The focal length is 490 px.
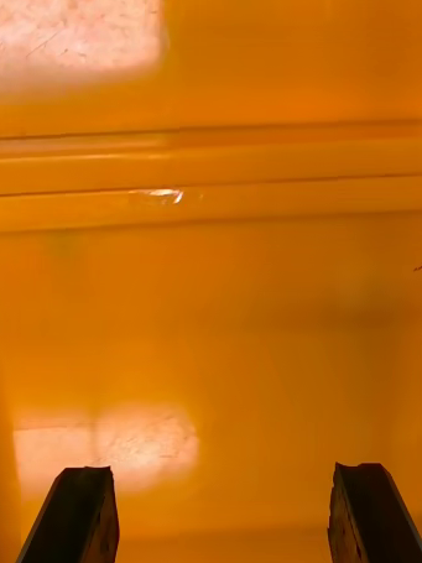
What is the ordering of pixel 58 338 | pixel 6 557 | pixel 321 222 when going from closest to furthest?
1. pixel 321 222
2. pixel 58 338
3. pixel 6 557

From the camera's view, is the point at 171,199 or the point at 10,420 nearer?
the point at 171,199

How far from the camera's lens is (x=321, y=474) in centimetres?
32.7

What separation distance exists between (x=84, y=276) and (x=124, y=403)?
0.085 m

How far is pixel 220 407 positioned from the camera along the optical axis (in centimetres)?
30.7

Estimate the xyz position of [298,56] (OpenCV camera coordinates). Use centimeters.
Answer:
(4.5, -11.5, 23.9)

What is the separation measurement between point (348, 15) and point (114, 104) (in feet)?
0.415

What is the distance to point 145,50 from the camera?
0.777 feet

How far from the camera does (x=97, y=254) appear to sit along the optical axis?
27.0 cm

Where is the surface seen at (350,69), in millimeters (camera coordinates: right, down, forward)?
(72, -109, 242)

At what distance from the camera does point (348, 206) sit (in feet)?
0.659

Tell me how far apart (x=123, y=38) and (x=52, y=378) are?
0.638 ft

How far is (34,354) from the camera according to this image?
0.291m

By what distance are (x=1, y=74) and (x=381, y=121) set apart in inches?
7.75

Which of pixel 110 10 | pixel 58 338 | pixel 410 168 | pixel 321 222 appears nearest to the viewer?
pixel 410 168

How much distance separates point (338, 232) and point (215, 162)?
0.105 metres

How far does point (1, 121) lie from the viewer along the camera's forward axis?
247 mm

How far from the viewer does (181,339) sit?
29.0 cm

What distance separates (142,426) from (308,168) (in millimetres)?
195

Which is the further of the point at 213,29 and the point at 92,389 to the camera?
the point at 92,389

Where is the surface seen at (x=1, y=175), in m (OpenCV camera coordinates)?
(-0.084, -0.043, 0.195)

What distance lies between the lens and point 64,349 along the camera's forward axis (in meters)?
0.290

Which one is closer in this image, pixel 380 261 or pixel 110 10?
pixel 110 10
